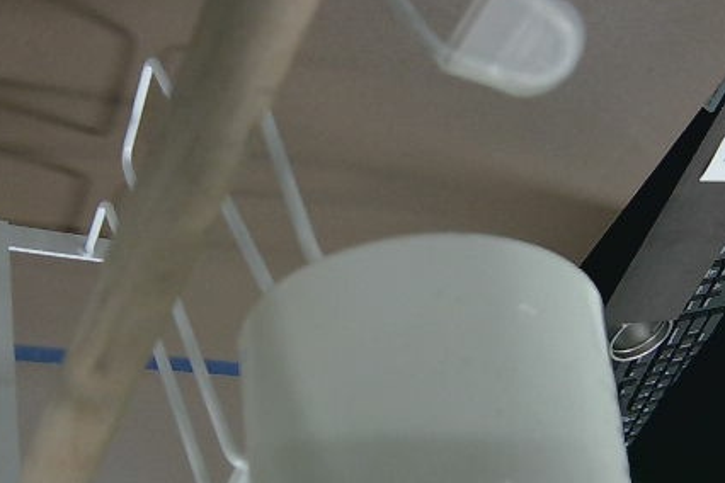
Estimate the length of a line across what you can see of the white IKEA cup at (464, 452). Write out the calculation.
True size ≈ 6.0 cm
Edge pixels: (249, 469), (622, 440)
Apparent size = √((622 - 249)² + (469 - 440)²) = 374 px
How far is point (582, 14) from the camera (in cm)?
33.8
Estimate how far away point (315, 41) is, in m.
0.302
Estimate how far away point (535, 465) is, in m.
0.108
